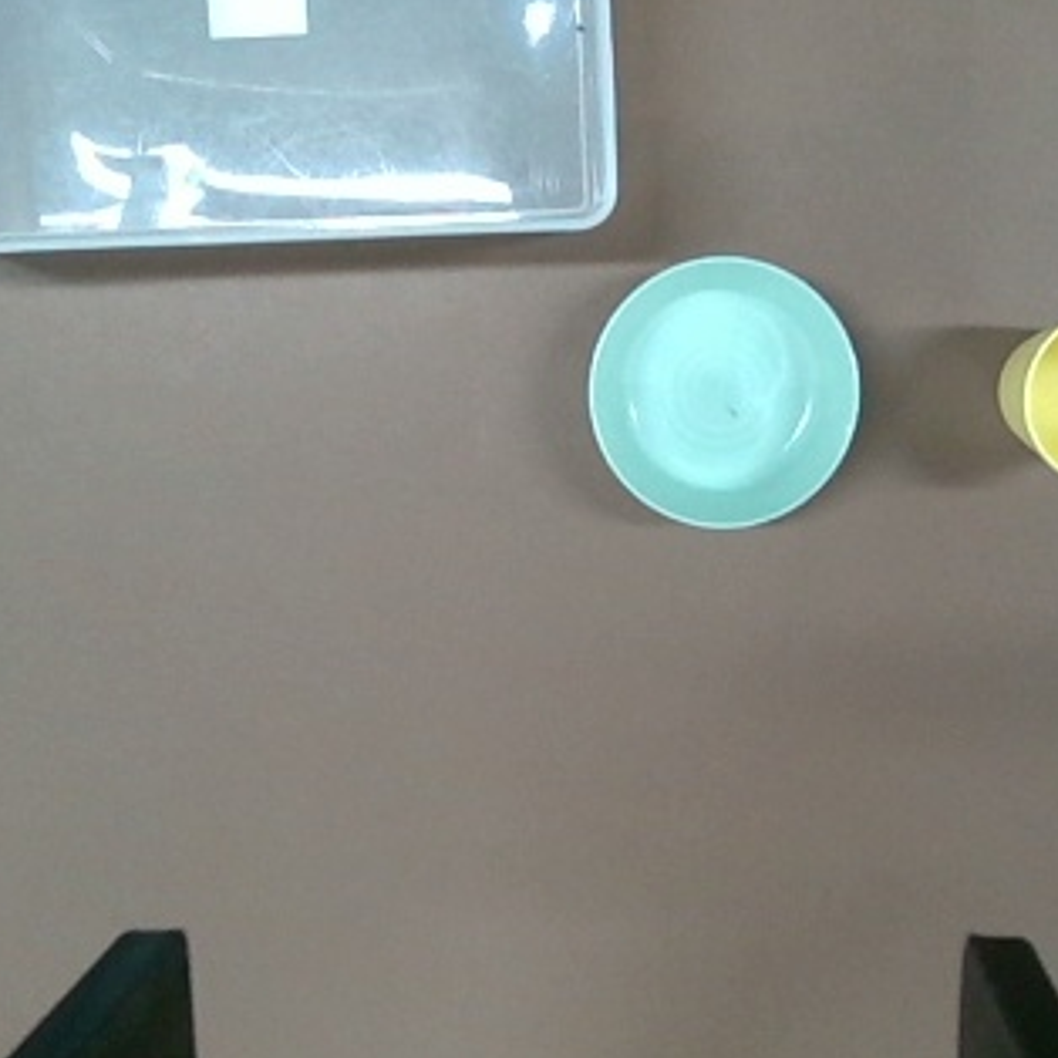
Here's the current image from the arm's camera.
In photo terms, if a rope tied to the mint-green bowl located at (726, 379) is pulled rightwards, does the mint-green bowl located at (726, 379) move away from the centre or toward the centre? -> Away from the centre
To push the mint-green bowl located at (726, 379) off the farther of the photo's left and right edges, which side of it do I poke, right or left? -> Right
